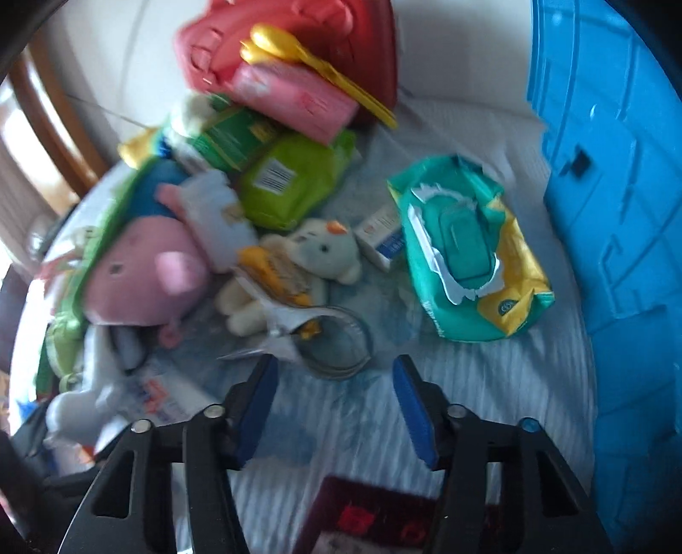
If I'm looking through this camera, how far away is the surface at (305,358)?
170 mm
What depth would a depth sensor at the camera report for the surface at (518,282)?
148 mm
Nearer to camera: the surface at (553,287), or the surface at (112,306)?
the surface at (112,306)
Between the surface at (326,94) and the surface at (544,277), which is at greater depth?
the surface at (326,94)
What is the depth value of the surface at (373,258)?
191 mm
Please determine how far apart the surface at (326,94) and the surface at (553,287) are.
258 mm
